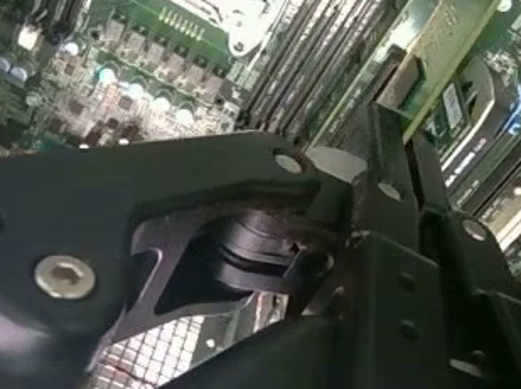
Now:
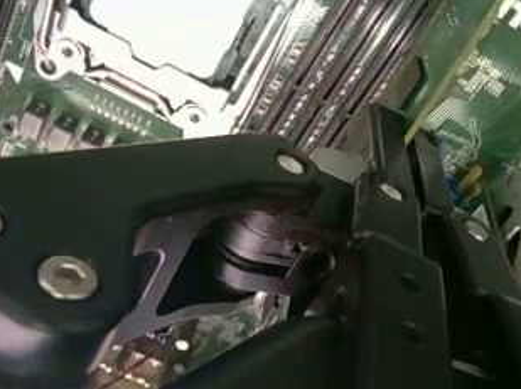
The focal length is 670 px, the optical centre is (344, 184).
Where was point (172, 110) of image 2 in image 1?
[222, 18]
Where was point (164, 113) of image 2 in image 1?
[216, 21]
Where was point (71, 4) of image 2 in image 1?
out of view
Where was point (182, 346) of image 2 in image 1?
hidden
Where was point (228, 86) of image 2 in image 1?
out of view
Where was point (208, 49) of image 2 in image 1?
out of view
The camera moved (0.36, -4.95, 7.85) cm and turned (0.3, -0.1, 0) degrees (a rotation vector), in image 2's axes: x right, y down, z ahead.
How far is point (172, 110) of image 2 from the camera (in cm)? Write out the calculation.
Same point in image 1: (222, 18)
Lens distortion: small
Without the rotation = (222, 18) rotated by (-0.3, 0.1, 0) degrees = (223, 22)
Shift in y = 22 − 110 = -88 px
Pixels from centre = 22 − 184 = -162 px
Depth = (focal length × move down − pixels from centre × move ahead) / shift = (670 × (-4.95) − (-162) × 7.85) / (-88) = (-3316.5 − (-1271.7)) / (-88) = -2044.8 / (-88) = 23.2 cm
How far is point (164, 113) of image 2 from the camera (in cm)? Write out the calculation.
Same point in image 1: (216, 21)
Lens distortion: small
Without the rotation = (216, 21) rotated by (-0.3, 0.1, 0) degrees = (217, 25)
Shift in y = 25 − 113 = -88 px
Pixels from centre = 25 − 184 = -159 px
Depth = (focal length × move down − pixels from centre × move ahead) / shift = (670 × (-4.95) − (-159) × 7.85) / (-88) = (-3316.5 − (-1248.15)) / (-88) = -2068.35 / (-88) = 23.5 cm
